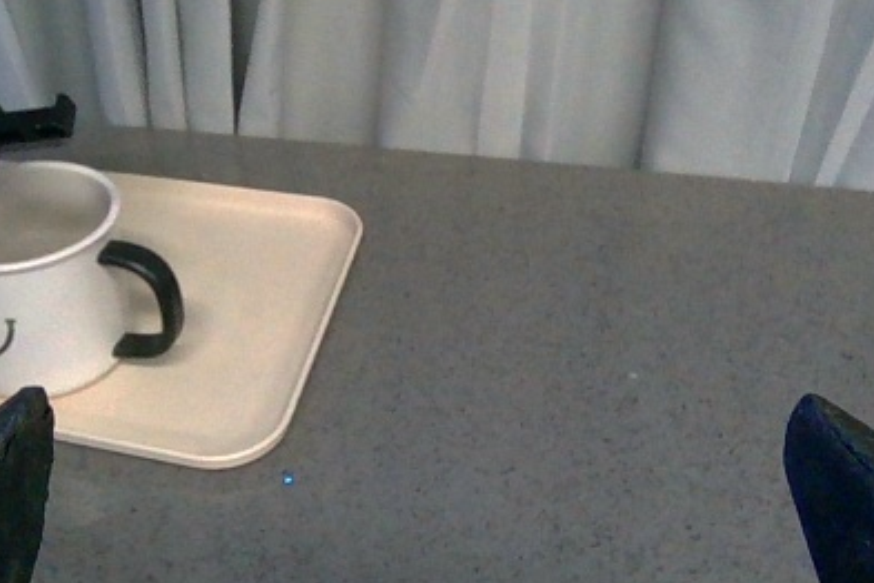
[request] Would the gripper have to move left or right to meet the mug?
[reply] It's left for the mug.
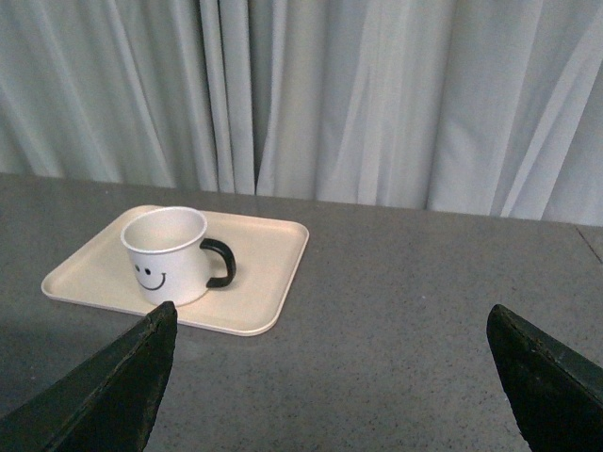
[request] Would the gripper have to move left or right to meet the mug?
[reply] It's left for the mug.
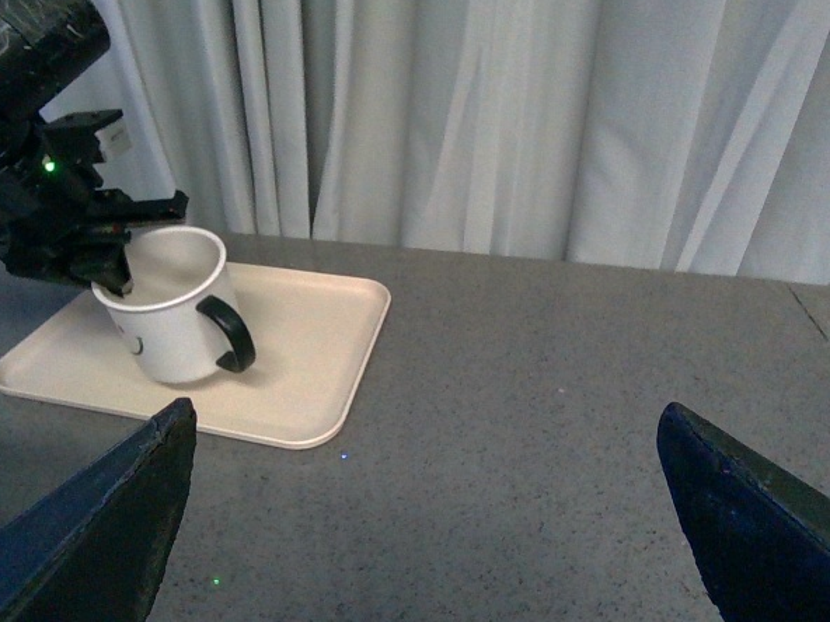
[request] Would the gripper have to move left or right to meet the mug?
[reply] It's left for the mug.
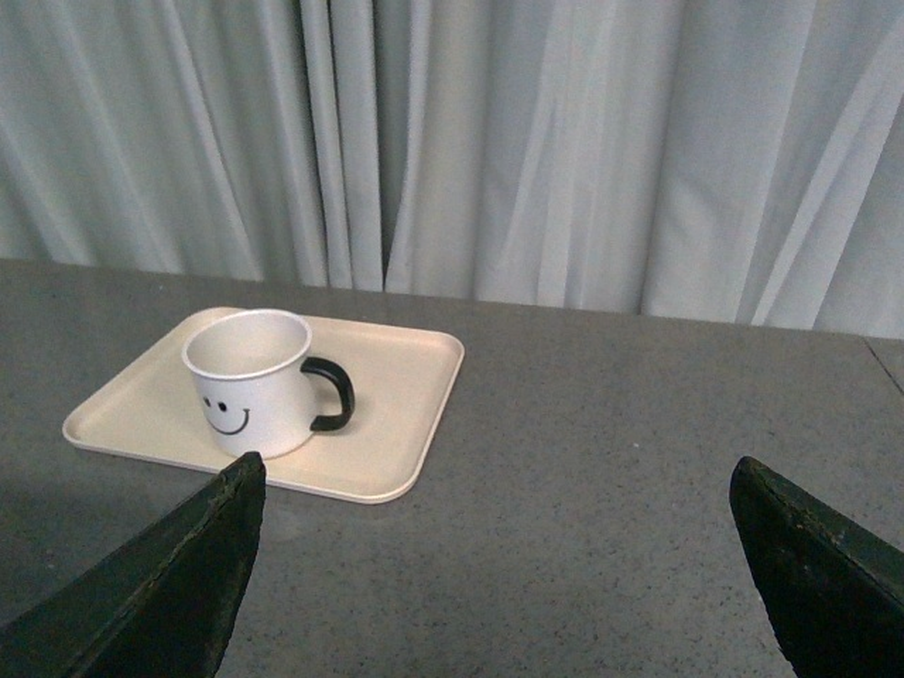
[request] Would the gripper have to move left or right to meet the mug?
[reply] It's left for the mug.
